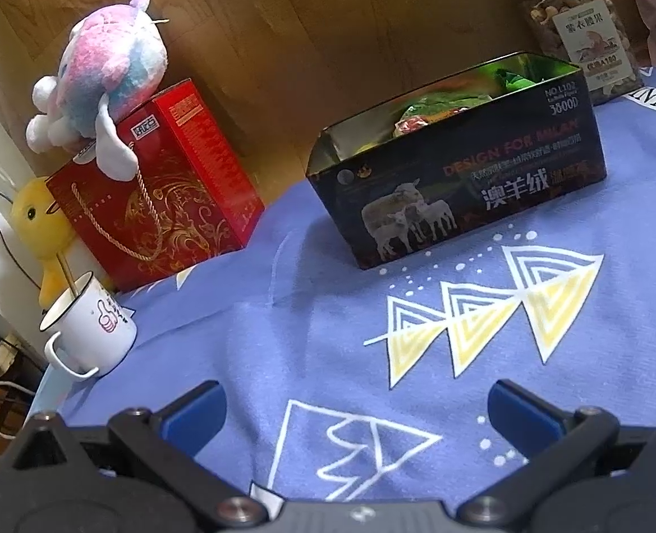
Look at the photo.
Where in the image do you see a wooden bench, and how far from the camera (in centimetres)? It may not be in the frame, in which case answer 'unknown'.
unknown
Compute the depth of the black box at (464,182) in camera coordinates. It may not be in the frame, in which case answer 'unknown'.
25.3 cm
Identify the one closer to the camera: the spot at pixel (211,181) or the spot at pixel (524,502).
The spot at pixel (524,502)
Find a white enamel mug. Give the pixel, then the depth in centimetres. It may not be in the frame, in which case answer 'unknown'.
(87,334), 36.2 cm
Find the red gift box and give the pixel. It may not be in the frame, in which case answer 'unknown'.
(166,200)
